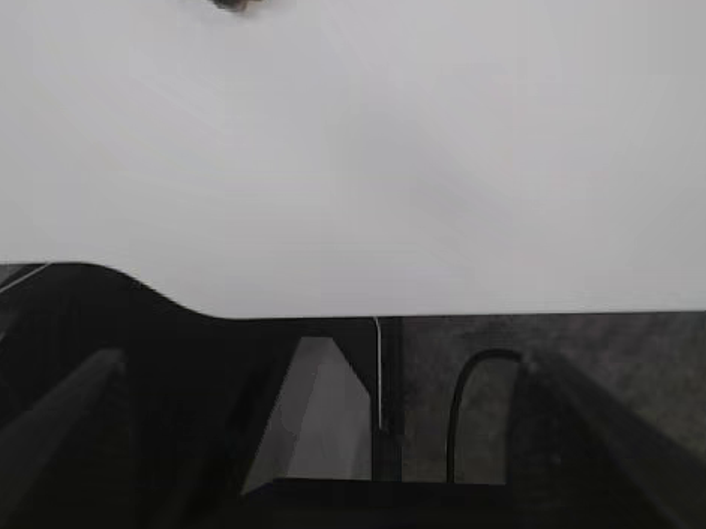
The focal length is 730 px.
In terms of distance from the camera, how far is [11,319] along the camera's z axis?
922 millimetres

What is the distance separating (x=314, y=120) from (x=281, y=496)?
0.475ft

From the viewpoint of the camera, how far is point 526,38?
10.39 inches

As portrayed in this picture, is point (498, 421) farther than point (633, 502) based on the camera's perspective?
Yes

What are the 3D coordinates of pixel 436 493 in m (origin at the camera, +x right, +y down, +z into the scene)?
(0.031, 0.085, 0.282)

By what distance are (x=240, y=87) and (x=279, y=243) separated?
6.1cm

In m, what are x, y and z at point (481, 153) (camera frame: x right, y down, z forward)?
(0.048, -0.041, 0.272)

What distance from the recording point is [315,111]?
27.3 cm

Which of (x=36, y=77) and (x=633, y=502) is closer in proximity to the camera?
(x=633, y=502)

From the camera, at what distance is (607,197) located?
27.2cm

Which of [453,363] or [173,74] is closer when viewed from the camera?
[173,74]

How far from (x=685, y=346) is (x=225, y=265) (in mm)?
950

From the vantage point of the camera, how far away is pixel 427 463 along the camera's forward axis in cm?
115.0

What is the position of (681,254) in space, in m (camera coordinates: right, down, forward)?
(0.119, -0.004, 0.275)

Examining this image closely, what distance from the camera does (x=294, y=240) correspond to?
28.2 cm

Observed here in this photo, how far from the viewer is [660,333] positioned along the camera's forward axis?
1.073 m

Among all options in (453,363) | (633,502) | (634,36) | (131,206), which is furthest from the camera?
(453,363)

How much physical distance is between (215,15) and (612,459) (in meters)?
0.231

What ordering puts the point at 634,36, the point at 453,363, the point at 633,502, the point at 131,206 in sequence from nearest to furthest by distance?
the point at 633,502, the point at 634,36, the point at 131,206, the point at 453,363

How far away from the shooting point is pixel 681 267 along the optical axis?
0.276m

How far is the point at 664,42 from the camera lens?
0.262m

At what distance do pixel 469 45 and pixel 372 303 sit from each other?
10.3 centimetres

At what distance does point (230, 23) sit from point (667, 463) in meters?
0.231
